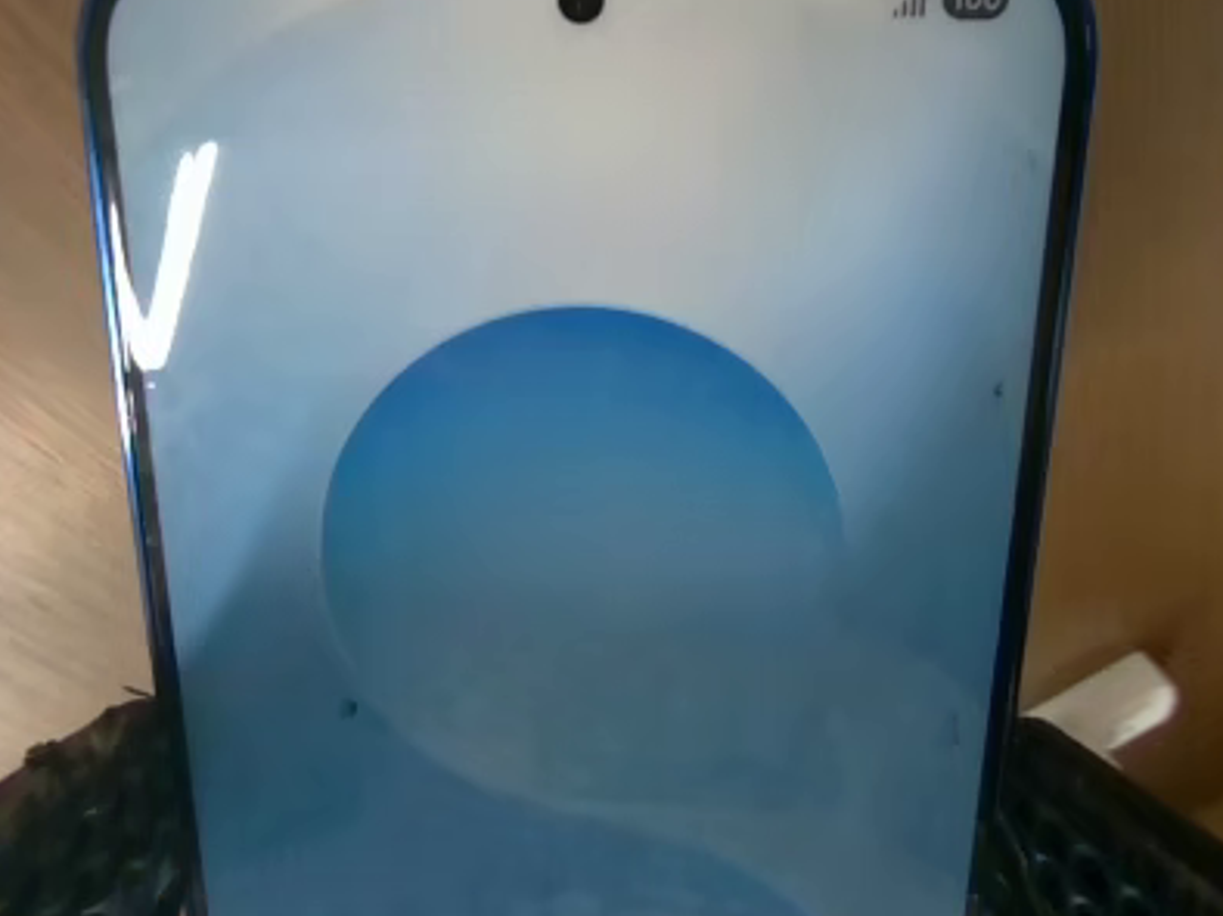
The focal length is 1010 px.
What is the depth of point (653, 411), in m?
0.082
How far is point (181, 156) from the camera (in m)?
0.077
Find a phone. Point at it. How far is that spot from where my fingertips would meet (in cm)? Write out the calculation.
Where the fingertips would meet: at (596, 768), depth ≈ 9.5 cm
Phone: at (588, 197), depth ≈ 7.7 cm
Ahead = object depth - fingertip depth = 7.7 - 9.5 = -1.8 cm
Right of the fingertips ≈ 0.0 cm
Down from the fingertips ≈ -5.0 cm
Straight-line distance = √(ahead² + right² + down²) = √((-1.8)² + 0.0² + (-5.0)²) = 5.3 cm
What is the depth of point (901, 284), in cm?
7.8
